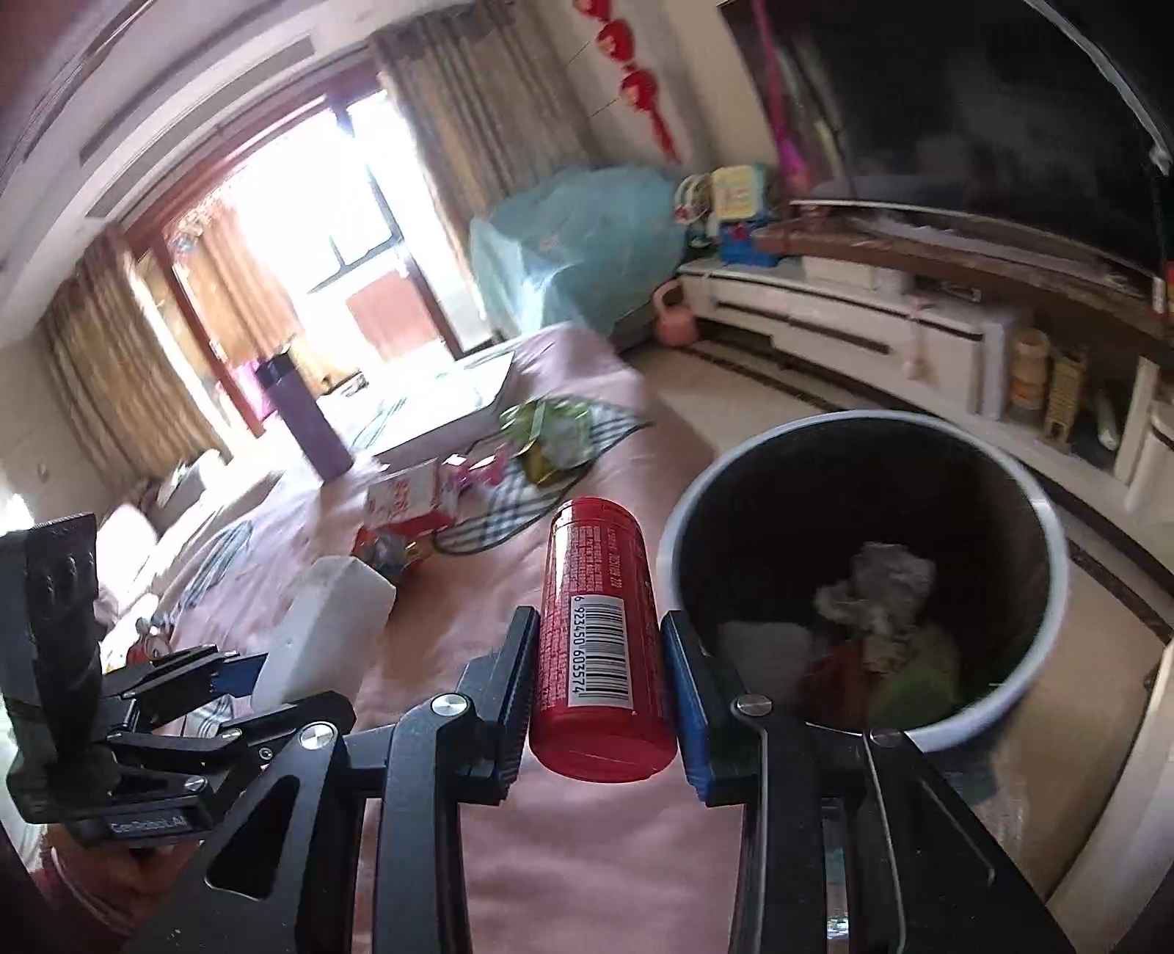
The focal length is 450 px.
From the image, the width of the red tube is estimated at 2.8 cm.
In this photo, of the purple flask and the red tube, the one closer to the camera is the red tube.
